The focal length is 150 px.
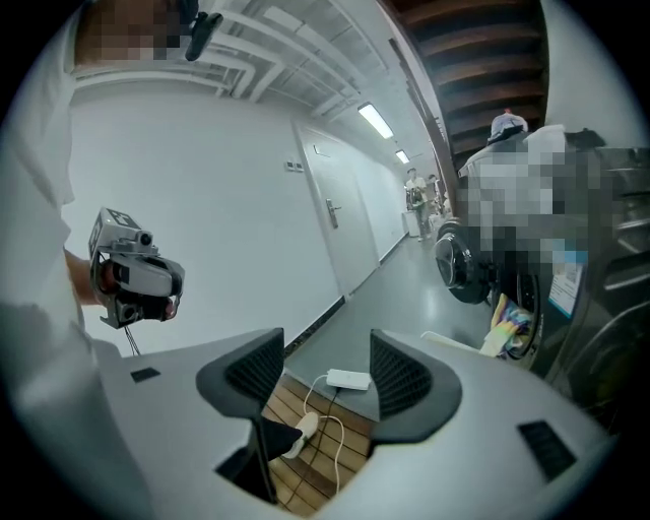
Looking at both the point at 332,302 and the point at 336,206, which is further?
the point at 336,206

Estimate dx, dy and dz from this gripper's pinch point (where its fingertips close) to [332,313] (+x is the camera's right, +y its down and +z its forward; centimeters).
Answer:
(8.0, 51.7, 137.9)

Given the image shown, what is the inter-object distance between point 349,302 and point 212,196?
5.187ft

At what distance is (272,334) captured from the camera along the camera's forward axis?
83 mm

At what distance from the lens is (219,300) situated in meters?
0.78

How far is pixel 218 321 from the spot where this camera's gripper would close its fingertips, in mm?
949

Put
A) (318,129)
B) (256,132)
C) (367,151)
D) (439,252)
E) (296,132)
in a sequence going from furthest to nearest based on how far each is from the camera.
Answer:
(367,151) → (318,129) → (296,132) → (256,132) → (439,252)

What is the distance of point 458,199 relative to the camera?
139.0cm

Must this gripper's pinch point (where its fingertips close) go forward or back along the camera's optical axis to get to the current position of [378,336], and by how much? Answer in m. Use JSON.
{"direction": "back", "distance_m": 0.021}

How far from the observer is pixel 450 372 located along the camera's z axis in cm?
4.2

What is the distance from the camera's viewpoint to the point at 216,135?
789 millimetres

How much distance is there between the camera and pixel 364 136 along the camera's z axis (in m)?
2.82

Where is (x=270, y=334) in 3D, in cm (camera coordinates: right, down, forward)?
(-3.2, 4.6, 8.2)

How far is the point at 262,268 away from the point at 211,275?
1.100 ft

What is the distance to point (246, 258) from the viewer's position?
3.061 feet

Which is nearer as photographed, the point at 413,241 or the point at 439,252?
the point at 439,252

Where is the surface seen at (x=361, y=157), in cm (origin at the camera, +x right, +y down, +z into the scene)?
(67.8, -188.0, 257.2)

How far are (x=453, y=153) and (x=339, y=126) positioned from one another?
1.87 meters

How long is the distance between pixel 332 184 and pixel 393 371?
1928 millimetres

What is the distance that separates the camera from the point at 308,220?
1.39 metres

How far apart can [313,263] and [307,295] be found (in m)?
0.29

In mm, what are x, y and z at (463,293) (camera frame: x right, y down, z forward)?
(784, 205, 681)

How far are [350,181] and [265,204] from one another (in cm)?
152.0

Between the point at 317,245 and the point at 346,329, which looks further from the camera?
the point at 317,245

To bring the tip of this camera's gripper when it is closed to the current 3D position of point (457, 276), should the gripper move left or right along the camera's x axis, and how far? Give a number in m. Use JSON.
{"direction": "right", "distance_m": 0.681}

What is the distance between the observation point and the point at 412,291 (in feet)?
4.70

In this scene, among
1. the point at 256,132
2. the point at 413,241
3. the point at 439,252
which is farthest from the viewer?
the point at 413,241
